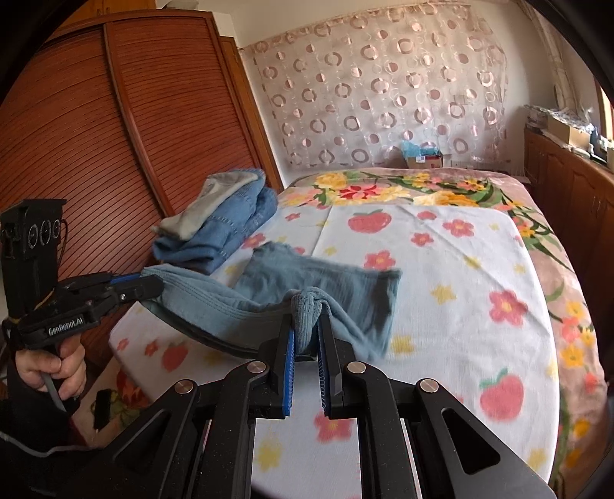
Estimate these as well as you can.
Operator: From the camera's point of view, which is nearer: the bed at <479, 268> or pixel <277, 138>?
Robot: bed at <479, 268>
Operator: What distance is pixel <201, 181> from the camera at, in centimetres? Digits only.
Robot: 105.6
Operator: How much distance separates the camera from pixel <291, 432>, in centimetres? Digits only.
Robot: 18.9
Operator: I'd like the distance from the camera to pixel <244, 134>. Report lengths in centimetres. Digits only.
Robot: 126.5
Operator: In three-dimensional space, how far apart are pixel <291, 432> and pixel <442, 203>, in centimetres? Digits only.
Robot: 110.9
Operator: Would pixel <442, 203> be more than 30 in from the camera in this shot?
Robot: yes
